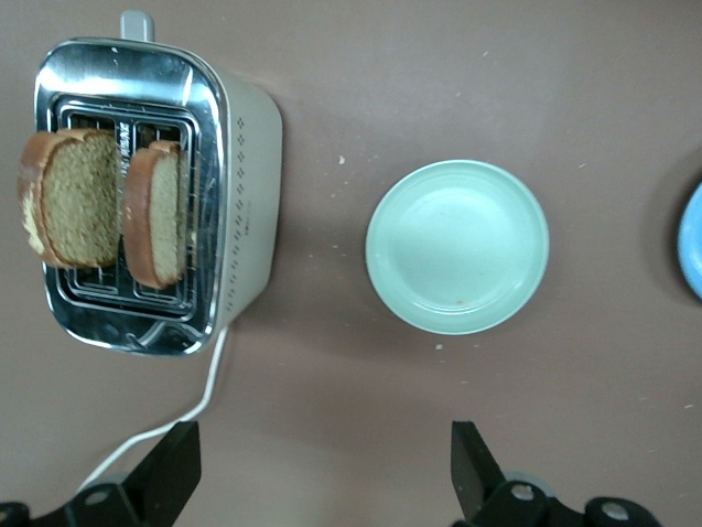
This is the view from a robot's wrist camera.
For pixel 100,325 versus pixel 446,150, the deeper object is pixel 446,150.
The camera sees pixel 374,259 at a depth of 49 centimetres.
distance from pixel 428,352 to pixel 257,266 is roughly 24 centimetres
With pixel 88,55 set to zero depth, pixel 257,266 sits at 14 centimetres.
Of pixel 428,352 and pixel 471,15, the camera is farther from pixel 428,352.
